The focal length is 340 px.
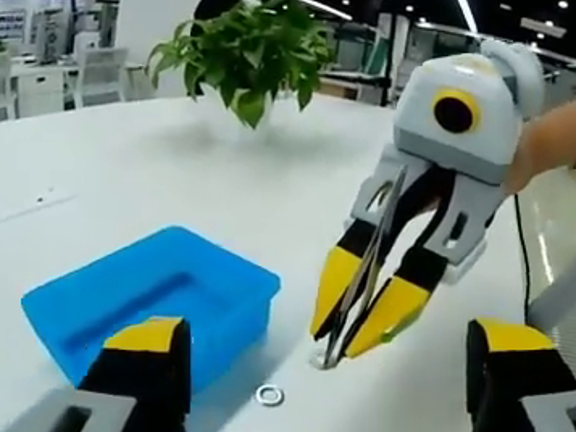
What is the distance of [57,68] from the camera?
1961mm

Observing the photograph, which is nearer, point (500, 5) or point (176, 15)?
point (176, 15)

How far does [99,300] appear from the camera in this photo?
242 millimetres

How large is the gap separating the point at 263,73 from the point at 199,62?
13.3 cm

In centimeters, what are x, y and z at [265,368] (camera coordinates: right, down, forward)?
(-1.9, 11.5, 23.9)

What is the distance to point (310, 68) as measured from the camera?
24.75 inches

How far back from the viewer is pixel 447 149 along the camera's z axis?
18.0 centimetres

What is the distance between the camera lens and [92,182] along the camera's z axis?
18.67 inches

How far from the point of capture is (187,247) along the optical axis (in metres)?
0.303

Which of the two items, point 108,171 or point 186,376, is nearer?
point 186,376

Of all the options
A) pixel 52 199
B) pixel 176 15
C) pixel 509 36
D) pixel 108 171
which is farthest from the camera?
pixel 509 36

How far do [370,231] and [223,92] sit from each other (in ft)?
1.701

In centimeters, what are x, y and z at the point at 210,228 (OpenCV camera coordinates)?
(-9.5, 1.6, 41.3)

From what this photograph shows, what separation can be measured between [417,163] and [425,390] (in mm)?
172

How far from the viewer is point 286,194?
53.6cm

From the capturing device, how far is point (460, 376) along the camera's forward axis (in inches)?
9.12

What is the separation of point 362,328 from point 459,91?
128mm

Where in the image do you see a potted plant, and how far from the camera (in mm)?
[249,60], 548 mm
